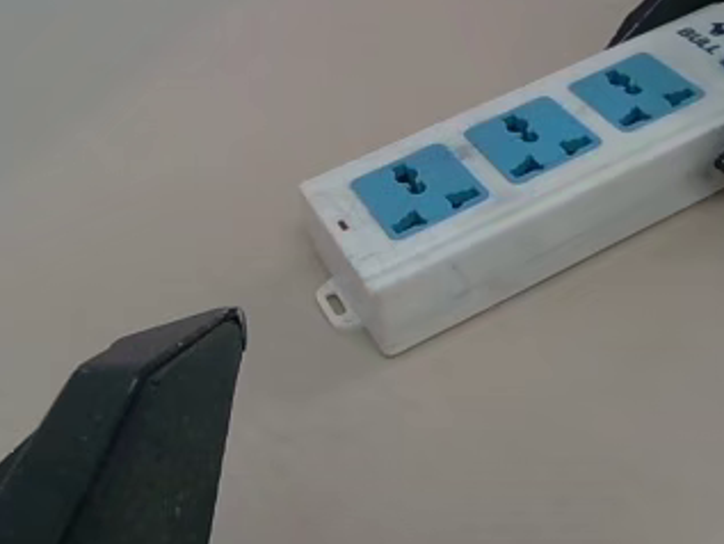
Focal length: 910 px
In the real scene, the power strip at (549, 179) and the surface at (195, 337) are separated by 206 millimeters, point to point.
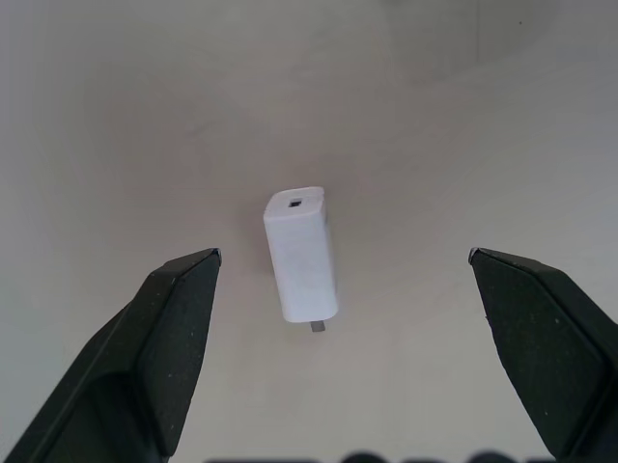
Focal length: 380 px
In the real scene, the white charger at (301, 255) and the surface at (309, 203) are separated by 21 millimeters, point to point.
